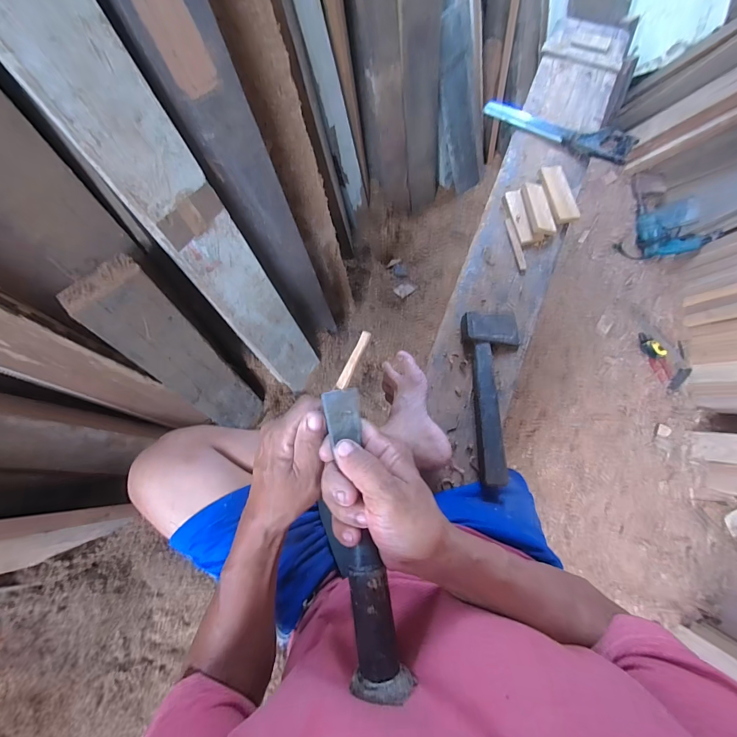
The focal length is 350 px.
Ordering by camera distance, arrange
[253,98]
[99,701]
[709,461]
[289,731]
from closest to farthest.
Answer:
[289,731]
[253,98]
[99,701]
[709,461]

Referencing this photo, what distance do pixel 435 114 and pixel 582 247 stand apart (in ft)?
2.517

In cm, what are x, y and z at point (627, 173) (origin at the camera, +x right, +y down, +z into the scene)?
(102.9, -77.4, 140.6)

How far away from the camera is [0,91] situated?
1.462 feet

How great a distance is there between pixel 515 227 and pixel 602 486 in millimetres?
966

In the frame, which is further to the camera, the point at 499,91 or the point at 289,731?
the point at 499,91

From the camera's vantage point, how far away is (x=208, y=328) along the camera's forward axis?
2.731ft

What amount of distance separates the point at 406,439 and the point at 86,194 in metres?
0.636

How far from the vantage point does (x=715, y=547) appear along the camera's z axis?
1.178 metres

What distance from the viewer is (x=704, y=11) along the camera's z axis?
1.201 m

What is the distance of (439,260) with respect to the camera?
4.277 ft

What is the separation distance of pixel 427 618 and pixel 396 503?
0.142 metres

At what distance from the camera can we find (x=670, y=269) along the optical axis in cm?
137.6

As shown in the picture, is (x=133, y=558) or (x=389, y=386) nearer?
(x=389, y=386)

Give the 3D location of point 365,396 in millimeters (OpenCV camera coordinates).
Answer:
(-10, 87, 1117)

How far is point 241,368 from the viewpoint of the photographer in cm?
95.4

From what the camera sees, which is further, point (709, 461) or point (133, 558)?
point (709, 461)

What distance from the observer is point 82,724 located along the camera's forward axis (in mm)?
759

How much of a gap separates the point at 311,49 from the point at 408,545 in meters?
1.016

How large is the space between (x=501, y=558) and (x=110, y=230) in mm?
739

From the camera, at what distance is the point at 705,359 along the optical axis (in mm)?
1253

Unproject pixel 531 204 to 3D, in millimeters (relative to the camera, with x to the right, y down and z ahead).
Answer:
(351, -354, 763)

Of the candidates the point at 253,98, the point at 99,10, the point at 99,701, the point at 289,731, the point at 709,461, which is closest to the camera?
the point at 289,731
